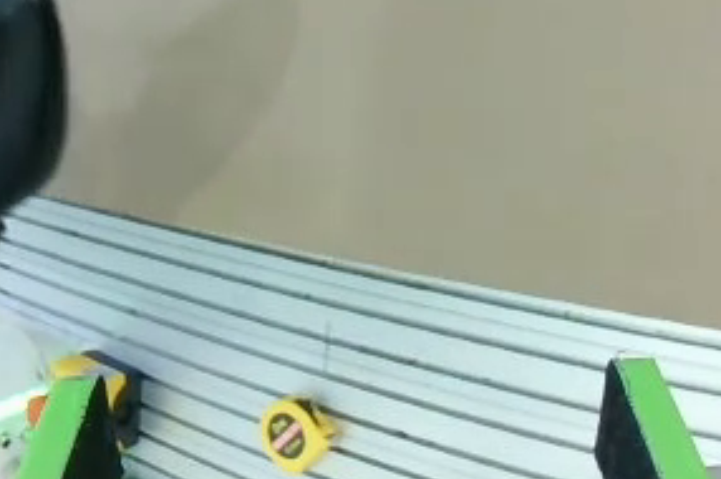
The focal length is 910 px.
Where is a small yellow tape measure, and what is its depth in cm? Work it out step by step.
Location: (296, 429)
Edges: (269, 408), (319, 458)
Size in the image = √((319 - 269)² + (458 - 408)²) = 71 px
Actual size ≈ 5.8 cm
Distance from the camera = focal length × actual size / size in the image = 910 × 5.8 / 71 = 74.3 cm
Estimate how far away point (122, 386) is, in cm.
82.6
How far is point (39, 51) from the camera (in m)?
0.442
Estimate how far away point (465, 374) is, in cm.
64.5
